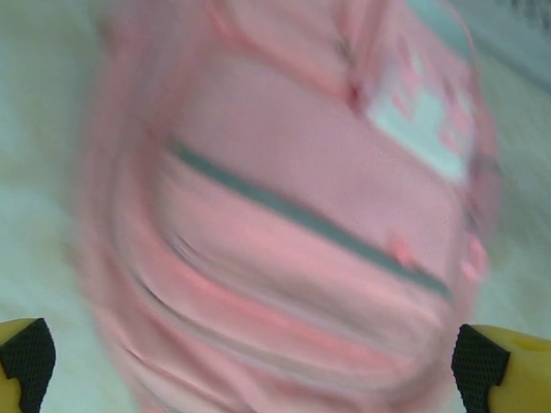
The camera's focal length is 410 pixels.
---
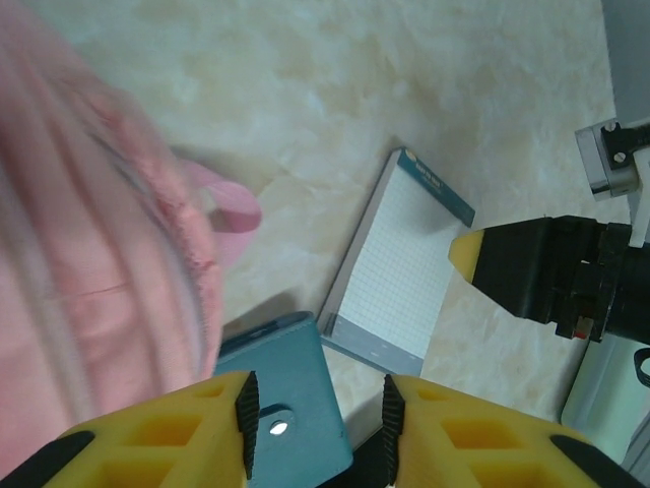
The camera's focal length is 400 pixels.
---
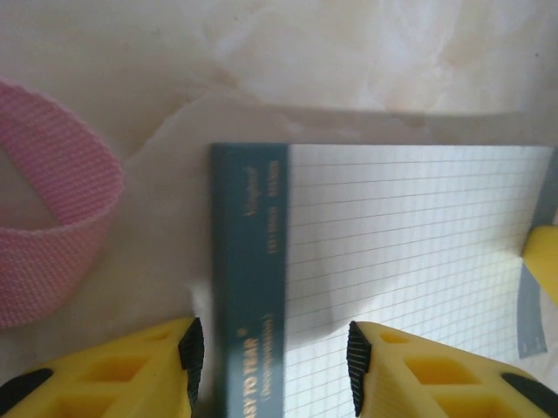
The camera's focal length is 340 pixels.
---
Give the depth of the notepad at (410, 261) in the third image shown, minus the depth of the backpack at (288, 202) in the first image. -0.136 m
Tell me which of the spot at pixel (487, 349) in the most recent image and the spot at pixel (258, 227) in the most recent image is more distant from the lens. the spot at pixel (487, 349) in the most recent image
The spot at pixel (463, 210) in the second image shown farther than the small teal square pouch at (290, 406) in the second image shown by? approximately 0.084 m
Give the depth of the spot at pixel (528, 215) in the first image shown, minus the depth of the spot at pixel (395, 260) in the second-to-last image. 0.227 m
